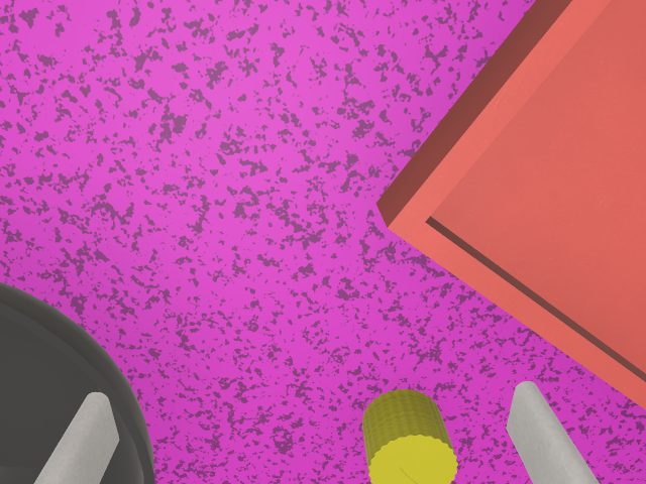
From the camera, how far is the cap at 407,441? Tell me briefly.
The depth is 0.147 m.

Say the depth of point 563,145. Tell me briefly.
The camera is 0.134 m from point 563,145.

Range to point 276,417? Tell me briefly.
Depth: 0.172 m.

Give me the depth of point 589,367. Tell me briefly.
0.137 m or so.

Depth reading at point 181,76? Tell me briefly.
That's 0.128 m.

